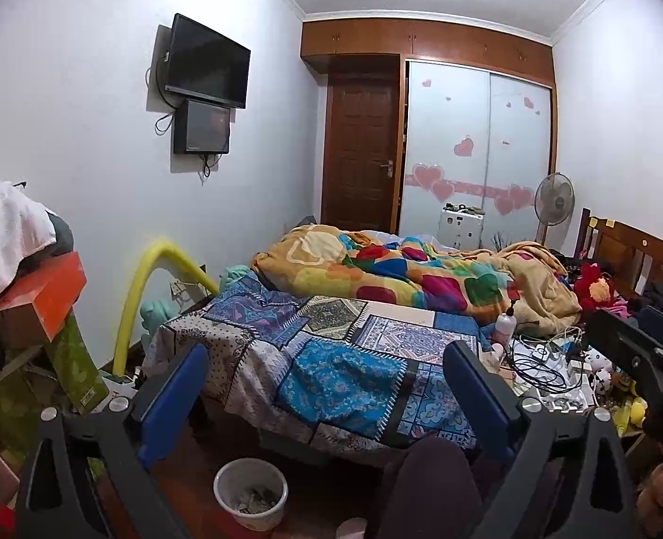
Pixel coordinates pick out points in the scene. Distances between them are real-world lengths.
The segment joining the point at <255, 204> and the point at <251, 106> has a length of 0.77 meters.
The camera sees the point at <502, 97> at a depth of 2.00 meters.
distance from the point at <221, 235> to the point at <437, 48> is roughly 2.51 meters
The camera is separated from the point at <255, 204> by 2.19 meters.
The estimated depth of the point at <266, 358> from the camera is 0.63 meters.
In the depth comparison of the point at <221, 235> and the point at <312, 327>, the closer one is the point at <312, 327>.
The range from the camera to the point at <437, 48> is 1.97 meters.
